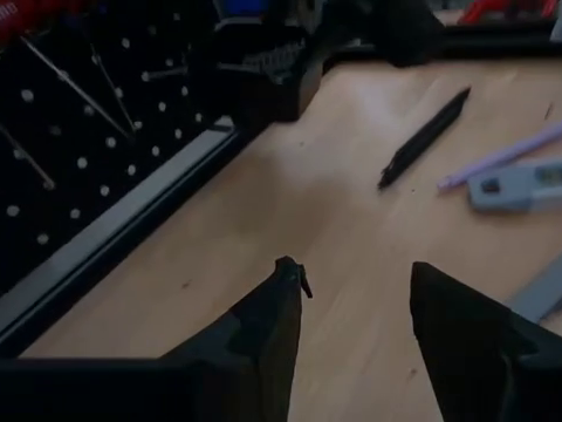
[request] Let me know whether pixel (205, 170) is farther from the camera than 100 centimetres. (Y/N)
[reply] N
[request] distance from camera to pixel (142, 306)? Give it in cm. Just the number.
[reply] 32.0
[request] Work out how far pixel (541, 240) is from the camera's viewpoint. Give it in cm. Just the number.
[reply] 24.0
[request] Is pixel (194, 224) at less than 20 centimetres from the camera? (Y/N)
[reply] N
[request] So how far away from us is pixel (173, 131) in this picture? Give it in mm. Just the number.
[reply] 413
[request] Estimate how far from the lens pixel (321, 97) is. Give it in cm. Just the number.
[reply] 50.2
